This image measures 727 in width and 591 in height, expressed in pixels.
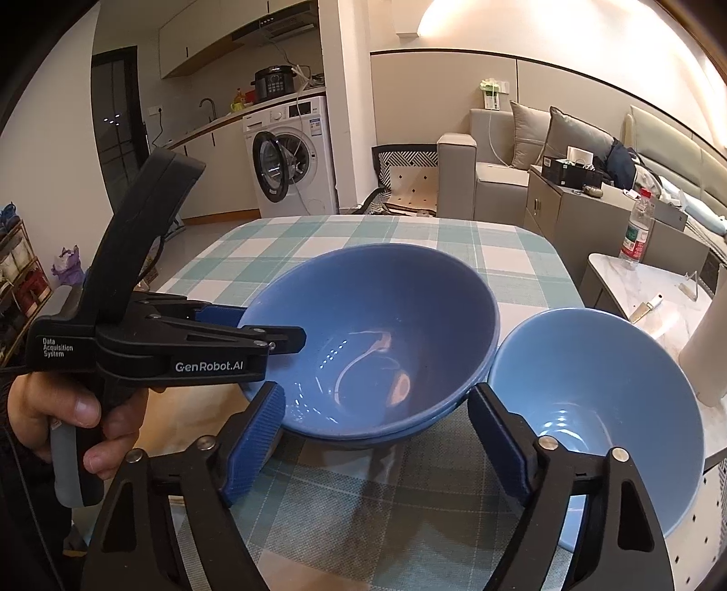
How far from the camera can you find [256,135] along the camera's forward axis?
143.1 centimetres

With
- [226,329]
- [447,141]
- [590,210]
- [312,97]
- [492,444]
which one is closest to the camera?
[492,444]

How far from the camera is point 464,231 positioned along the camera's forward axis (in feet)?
1.533

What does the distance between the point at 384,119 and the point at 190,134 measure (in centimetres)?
165.3

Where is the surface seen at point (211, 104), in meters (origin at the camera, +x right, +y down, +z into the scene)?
(-1.622, -2.049, 1.760)

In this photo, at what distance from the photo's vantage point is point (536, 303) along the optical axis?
30.5 centimetres

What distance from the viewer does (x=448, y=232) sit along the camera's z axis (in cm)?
46.6

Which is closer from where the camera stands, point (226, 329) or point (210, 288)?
point (226, 329)

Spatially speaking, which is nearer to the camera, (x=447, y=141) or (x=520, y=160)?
(x=447, y=141)

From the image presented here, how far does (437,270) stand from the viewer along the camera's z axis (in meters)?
0.210

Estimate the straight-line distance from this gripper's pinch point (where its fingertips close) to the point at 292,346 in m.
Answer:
0.085

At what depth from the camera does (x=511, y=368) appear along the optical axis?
5.87 inches

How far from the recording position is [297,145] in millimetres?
1453

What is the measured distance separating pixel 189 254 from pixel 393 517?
7.043ft

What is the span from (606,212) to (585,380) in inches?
28.01

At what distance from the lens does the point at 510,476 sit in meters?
0.068

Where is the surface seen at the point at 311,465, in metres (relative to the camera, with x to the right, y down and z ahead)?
(-0.049, 0.114, 0.183)

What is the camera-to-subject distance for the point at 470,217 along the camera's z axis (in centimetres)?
131.1

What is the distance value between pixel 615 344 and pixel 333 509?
0.237 meters

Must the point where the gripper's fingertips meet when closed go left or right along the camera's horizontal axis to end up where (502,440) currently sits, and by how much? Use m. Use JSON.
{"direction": "right", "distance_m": 0.040}

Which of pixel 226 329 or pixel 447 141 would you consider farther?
pixel 447 141

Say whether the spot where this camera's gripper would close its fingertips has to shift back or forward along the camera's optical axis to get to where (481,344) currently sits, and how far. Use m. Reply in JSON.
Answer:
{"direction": "forward", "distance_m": 0.027}

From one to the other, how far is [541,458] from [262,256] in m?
0.490

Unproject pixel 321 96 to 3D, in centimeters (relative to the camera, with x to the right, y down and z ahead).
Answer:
(-32.6, -128.1, 124.2)

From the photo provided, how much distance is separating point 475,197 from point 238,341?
4.502 feet

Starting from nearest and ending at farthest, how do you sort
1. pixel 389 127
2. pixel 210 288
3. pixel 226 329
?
pixel 226 329 < pixel 210 288 < pixel 389 127

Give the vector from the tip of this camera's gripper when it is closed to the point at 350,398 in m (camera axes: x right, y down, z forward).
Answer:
(-0.021, 0.027, 0.073)
